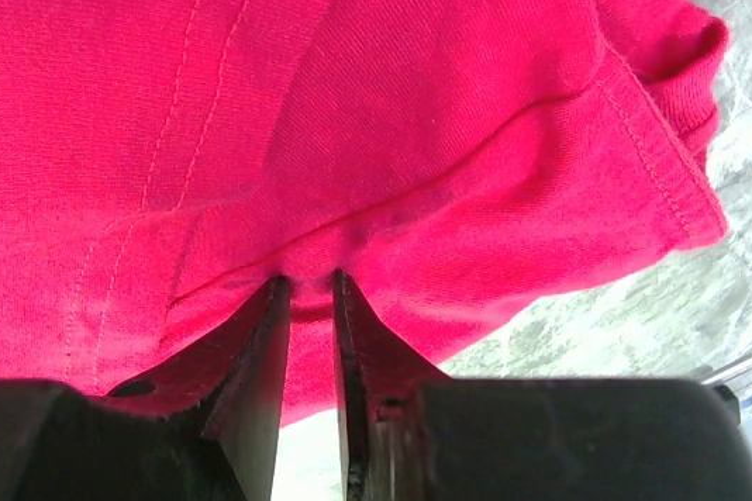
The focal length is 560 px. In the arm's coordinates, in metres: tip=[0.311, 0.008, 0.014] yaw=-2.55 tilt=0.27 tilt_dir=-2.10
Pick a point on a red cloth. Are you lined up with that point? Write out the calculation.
Red cloth: pixel (154, 97)
Going straight down, the gripper lands at: (309, 286)
Offset right in the picture ≈ -0.028 m
Offset up in the picture ≈ 0.063 m
Picture right, in the arm's axes = (cos(yaw), sin(yaw)) = (cos(-2.55), sin(-2.55)) = (-0.830, -0.558)
Picture up, in the arm's axes = (-sin(yaw), cos(yaw)) = (0.558, -0.830)
Move = offset right · picture right + offset up · picture up = -0.028 · (-0.830, -0.558) + 0.063 · (0.558, -0.830) = (0.058, -0.037) m
Goal = tip + move = (0.311, 0.008) + (0.058, -0.037) = (0.369, -0.029) m
Length of the move = √(0.058² + (-0.037)²) = 0.069 m
Lined up (within 0.02 m)? 0.069 ≥ 0.02, so no
